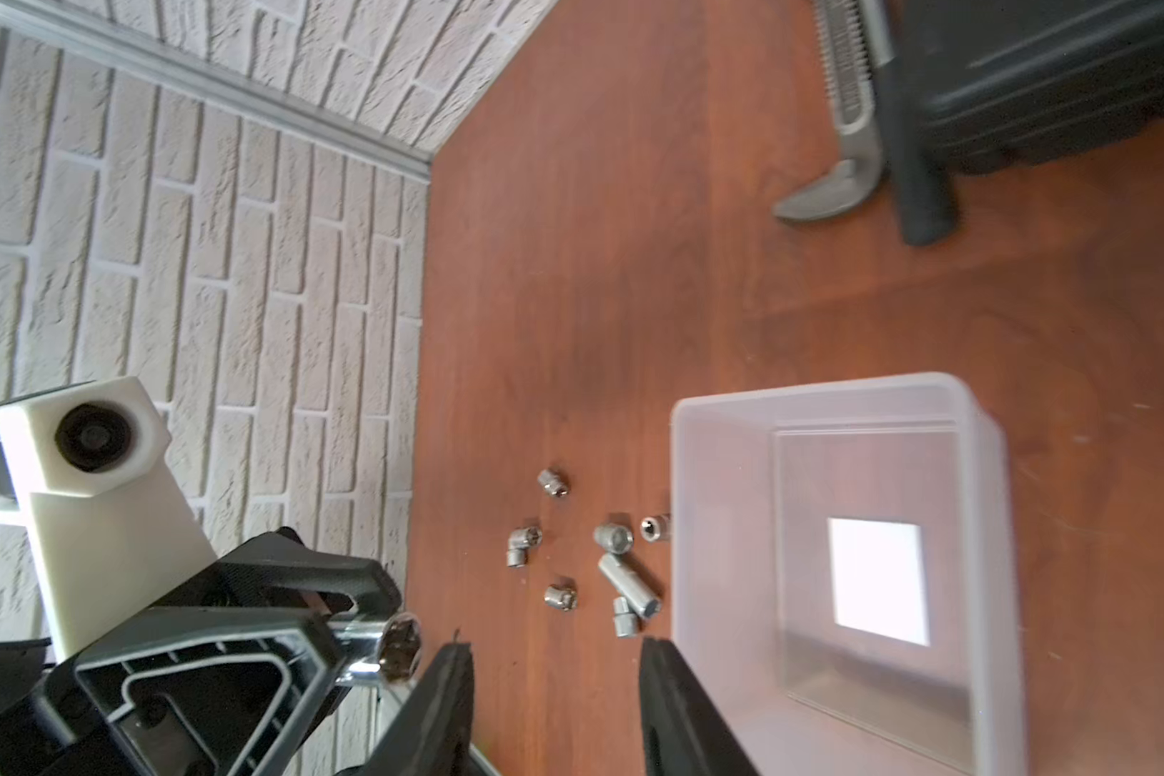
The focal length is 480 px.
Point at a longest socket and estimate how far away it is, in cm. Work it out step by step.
Pixel: (622, 576)
Opposite edges: (602, 556), (654, 613)
Size in pixels = √((654 − 602)² + (613 − 556)²) = 77 px
Actual size ≈ 5.0 cm
Distance = focal length × actual size / size in pixels = 480 × 5.0 / 77 = 31.2 cm
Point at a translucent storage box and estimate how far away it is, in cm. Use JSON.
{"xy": [847, 568], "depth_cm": 22.0}
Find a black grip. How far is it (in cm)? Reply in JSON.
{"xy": [927, 211], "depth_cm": 20.0}
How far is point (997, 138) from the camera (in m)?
0.17
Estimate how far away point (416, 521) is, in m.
0.70
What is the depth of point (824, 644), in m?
0.23
